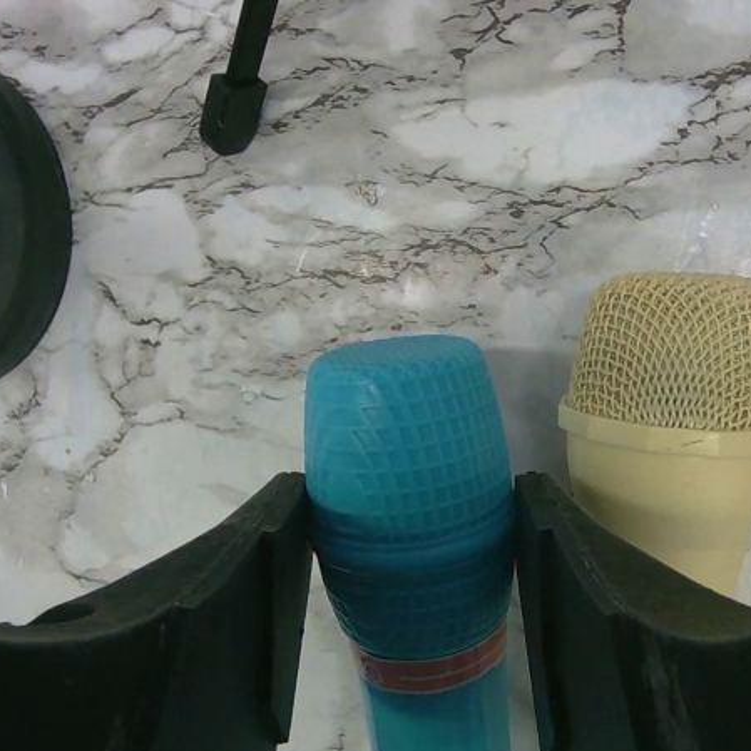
Input: In OpenGL-style texture coordinates with v = 0 at the bottom of the image, which has the greater v, the blue microphone near 408,464 or the small black tripod near 236,92?
Output: The small black tripod
Input: After the blue microphone near 408,464 and the small black tripod near 236,92 trade places, the blue microphone near 408,464 ends up on which side of where it started in the image, right or left?
Output: Left
Input: Which way does the blue microphone near 408,464 slide in the picture if it's pulled toward the small black tripod near 236,92, right or left?
Output: Left
Input: In a NumPy image array indexed as img[row, col] with row 0 at the top, is the row index of the blue microphone near 408,464 smaller than that of the small black tripod near 236,92?
Output: No
